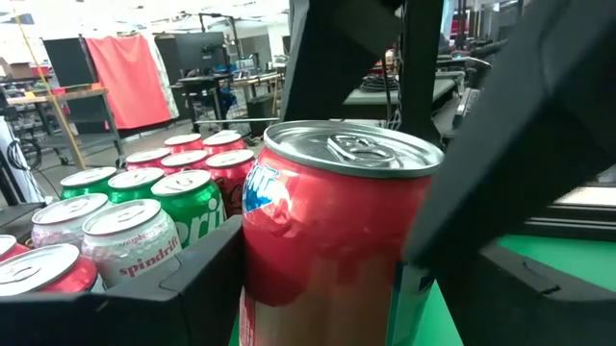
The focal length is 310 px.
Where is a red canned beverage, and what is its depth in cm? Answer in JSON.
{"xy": [146, 159], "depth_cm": 39.0}
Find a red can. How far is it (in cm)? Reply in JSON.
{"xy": [191, 142], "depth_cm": 45.2}
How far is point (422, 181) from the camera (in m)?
0.077
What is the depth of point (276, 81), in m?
4.766
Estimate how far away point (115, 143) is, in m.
3.977
